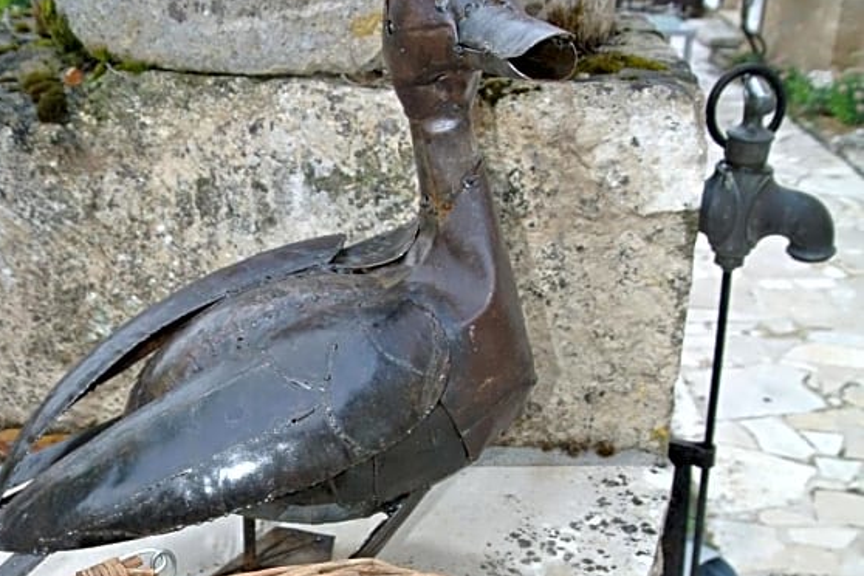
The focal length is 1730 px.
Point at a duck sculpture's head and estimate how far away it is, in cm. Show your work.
Position in the image: (460, 33)
Edge pixels: (386, 10), (572, 68)
Span in the image = sqrt((572 - 386)**2 + (68 - 10)**2) = 195 px
True span ~ 9.9 cm
Depth = focal length * true span / span in the image = 1730 * 9.9 / 195 = 87.8 cm
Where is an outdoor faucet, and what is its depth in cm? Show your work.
Position in the image: (754, 181)
Edge pixels: (736, 67), (792, 257)
Span in the image = sqrt((792 - 736)**2 + (257 - 67)**2) = 198 px
True span ~ 13.8 cm
Depth = focal length * true span / span in the image = 1730 * 13.8 / 198 = 120.6 cm
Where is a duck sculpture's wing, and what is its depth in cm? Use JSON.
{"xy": [243, 418], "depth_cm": 87.5}
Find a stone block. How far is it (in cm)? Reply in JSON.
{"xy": [310, 175], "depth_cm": 123.4}
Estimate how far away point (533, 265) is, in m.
1.264
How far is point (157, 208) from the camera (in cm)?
126.9
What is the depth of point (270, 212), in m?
1.253
